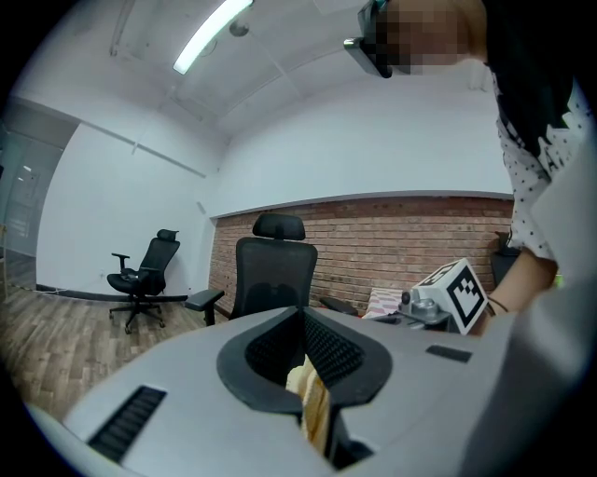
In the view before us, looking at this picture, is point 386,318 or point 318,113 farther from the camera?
point 318,113

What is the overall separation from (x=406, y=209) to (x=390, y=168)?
329mm

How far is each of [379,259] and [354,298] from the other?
0.350 m

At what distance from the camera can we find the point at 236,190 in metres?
1.815

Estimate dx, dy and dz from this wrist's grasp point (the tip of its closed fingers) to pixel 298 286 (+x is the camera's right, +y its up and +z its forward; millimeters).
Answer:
(-7, -246, 730)

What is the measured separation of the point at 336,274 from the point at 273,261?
0.527 meters

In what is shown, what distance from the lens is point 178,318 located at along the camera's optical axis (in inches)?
51.59

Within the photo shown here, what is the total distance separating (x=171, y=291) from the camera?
1.662m

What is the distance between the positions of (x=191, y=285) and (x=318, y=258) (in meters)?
2.189

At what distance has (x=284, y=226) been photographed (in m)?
0.966

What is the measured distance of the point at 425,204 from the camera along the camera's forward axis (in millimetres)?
820

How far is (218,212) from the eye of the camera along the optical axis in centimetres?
196.9

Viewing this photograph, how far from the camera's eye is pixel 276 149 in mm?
1549

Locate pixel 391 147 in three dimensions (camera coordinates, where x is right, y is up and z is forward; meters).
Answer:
(0.737, 0.716, 0.878)

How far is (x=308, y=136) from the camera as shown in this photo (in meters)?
1.331

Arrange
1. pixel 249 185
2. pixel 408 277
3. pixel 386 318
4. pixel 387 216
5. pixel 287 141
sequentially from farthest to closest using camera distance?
pixel 249 185
pixel 287 141
pixel 387 216
pixel 408 277
pixel 386 318

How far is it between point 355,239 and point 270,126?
199.5cm

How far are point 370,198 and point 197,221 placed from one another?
2505 millimetres

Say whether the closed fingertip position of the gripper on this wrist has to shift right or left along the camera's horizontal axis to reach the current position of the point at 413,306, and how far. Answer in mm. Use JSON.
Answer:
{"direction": "right", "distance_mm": 144}

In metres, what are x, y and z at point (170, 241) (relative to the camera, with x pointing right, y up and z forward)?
(-1.651, -0.049, 1.453)

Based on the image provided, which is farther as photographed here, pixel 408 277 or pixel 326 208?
pixel 326 208

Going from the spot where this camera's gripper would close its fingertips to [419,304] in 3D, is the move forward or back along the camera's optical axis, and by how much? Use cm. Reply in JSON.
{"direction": "forward", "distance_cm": 3.0}

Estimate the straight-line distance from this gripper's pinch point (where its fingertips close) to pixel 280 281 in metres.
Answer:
0.760

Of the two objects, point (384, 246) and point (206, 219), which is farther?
point (206, 219)

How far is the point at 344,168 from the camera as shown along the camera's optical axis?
3.483 feet

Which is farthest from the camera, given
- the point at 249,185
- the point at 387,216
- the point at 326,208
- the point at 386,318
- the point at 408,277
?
the point at 249,185

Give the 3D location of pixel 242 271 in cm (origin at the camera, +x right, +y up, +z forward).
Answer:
(-34.0, -20.6, 81.3)
